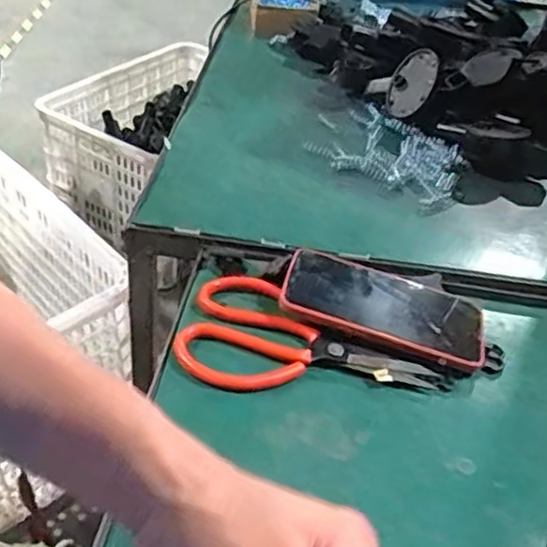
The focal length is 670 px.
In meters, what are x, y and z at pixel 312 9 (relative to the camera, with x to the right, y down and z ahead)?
(0.060, -0.401, 1.008)

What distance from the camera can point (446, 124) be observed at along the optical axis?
794 mm

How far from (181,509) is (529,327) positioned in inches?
15.67

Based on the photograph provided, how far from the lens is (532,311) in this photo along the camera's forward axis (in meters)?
0.579

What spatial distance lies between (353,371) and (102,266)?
0.593m

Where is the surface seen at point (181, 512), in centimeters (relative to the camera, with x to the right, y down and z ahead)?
(-3.4, 8.9, 25.0)

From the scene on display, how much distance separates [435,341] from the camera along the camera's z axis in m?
0.522

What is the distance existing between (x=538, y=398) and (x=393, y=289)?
0.441 feet

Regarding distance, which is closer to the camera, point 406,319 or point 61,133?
point 406,319

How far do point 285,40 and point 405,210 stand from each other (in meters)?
0.440

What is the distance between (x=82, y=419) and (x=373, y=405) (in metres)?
0.256

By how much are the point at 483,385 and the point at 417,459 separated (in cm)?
9.1

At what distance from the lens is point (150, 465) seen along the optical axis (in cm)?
26.4

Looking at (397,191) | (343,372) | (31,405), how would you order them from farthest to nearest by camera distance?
(397,191), (343,372), (31,405)

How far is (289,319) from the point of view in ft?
1.709

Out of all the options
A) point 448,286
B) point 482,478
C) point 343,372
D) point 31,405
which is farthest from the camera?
point 448,286

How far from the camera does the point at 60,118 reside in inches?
58.47

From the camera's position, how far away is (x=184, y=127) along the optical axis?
0.770 m

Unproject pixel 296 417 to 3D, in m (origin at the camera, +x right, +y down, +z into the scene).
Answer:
(0.016, 0.100, 0.471)

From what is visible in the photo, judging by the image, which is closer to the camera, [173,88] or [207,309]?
[207,309]

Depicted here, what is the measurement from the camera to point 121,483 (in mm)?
269

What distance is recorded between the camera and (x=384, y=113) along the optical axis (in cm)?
83.2

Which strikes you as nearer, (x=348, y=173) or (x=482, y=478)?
(x=482, y=478)
